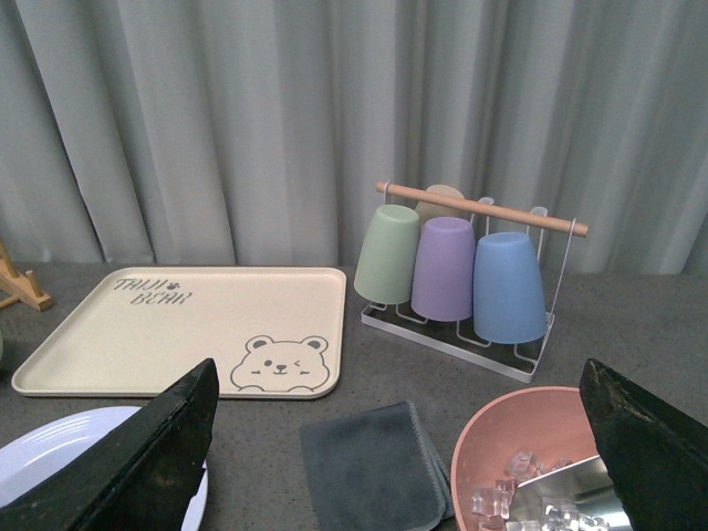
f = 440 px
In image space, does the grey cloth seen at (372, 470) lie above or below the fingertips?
Below

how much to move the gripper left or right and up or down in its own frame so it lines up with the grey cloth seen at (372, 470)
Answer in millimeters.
7 millimeters right; 287 millimeters down

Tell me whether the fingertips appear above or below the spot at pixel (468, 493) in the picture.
Above

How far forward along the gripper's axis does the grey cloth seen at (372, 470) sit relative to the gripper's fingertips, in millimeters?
Approximately 178 millimeters

